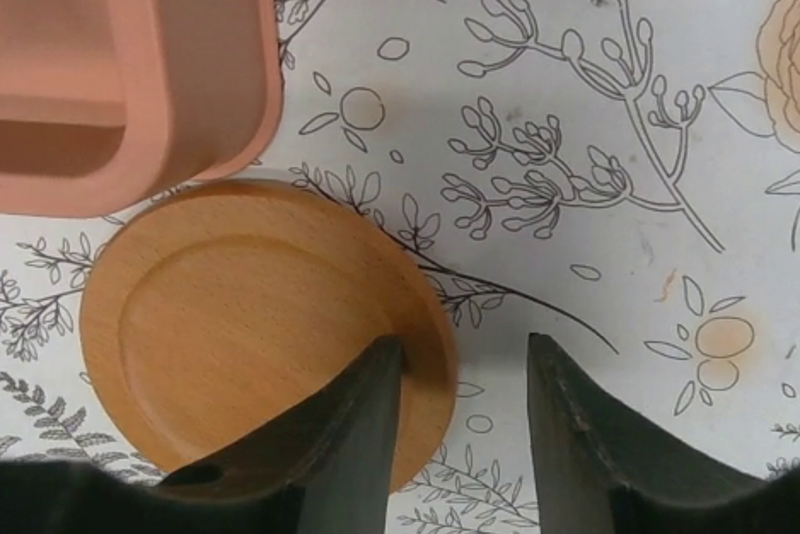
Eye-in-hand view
Q: Is the claw left of the tan wooden coaster at 243,289? True or false?
A: false
Q: Starting at the pink tray at 103,65 in the picture, would you move down or up to reach the tan wooden coaster at 243,289?
A: down
Q: Keeping the pink tray at 103,65 still, would the gripper need to go left to be in line with it? True or false?
A: true
